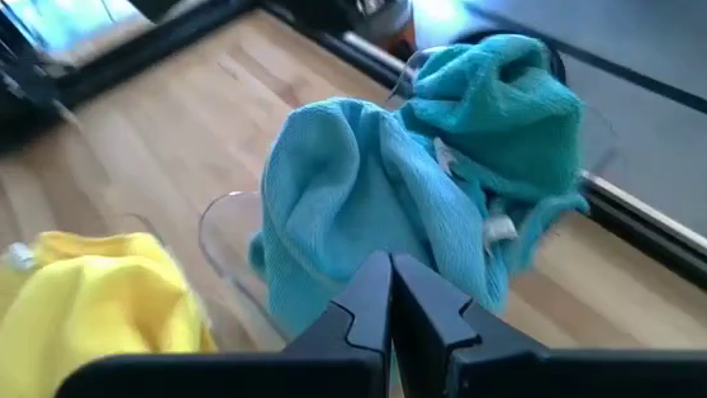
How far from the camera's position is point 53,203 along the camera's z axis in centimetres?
45.5

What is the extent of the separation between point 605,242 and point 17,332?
0.41m

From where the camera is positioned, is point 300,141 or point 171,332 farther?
point 300,141

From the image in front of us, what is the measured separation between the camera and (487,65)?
0.842ft

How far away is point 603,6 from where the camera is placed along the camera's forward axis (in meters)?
1.94

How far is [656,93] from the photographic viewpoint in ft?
5.11

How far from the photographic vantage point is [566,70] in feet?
5.55

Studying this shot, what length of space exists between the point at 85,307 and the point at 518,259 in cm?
24.5

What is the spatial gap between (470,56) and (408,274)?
0.718 feet

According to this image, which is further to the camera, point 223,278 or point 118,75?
point 118,75

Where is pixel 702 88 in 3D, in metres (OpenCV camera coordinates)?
(1.322, -0.420, 1.546)

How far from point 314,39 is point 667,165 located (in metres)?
1.34

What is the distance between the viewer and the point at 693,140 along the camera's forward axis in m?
1.40

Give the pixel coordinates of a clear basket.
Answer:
(222, 216)

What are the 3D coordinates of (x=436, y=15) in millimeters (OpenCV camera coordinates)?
(428, -944, 2114)

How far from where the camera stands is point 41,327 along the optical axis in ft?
0.76

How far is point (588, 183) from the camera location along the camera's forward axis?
349 mm

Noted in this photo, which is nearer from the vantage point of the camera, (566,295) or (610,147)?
(566,295)
